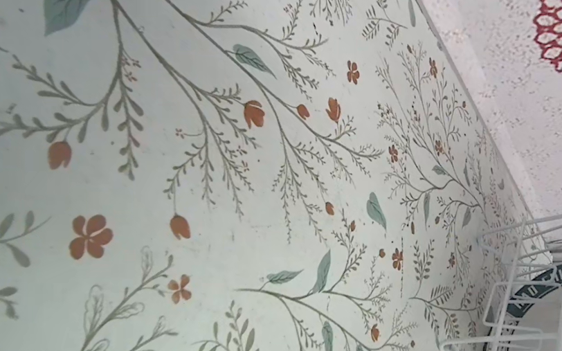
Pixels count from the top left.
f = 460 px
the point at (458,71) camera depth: 51.1 cm
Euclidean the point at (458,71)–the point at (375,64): 19.4 cm
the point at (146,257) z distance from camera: 21.9 cm
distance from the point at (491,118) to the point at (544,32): 14.3 cm
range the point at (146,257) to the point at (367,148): 18.7 cm
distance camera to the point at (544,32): 47.2 cm
